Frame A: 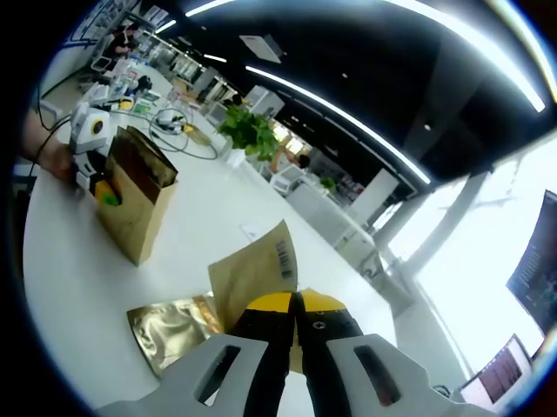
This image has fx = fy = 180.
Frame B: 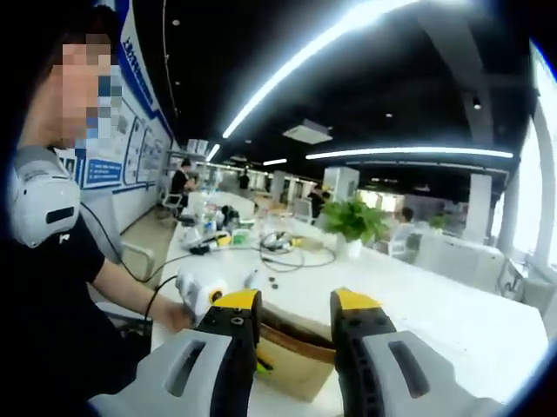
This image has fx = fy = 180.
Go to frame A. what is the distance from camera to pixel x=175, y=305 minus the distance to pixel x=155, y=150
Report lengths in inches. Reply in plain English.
1.3 in behind.

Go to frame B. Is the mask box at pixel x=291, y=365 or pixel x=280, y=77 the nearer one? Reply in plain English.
The mask box at pixel x=291, y=365 sits closer.

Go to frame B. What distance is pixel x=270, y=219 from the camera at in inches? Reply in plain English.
It's roughly 61.3 in from the lens.

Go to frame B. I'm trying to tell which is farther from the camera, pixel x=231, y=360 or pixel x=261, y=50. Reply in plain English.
Pixel x=261, y=50 is deeper.

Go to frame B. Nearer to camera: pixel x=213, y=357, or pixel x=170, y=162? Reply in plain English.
It's pixel x=213, y=357.

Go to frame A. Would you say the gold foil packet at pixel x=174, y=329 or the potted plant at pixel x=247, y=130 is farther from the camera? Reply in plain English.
The potted plant is further.

